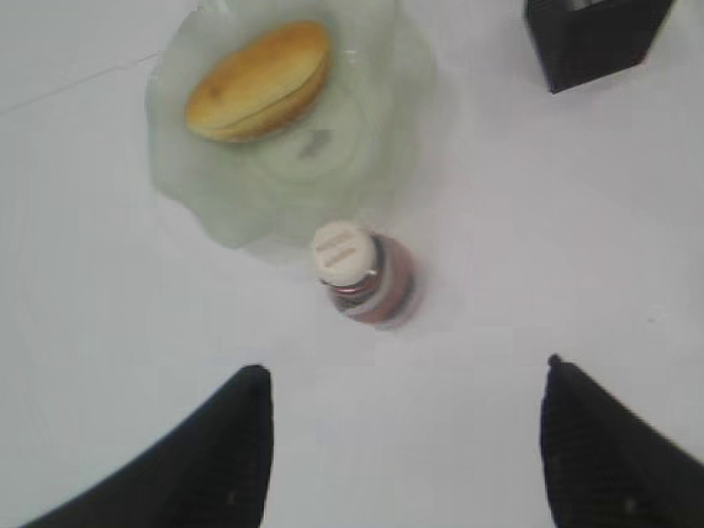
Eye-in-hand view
1. So how long's the bread located at 269,82?
11.8 cm
2. Who is nearer to the camera, the bread located at 269,82 or the bottle located at 365,268?
the bottle
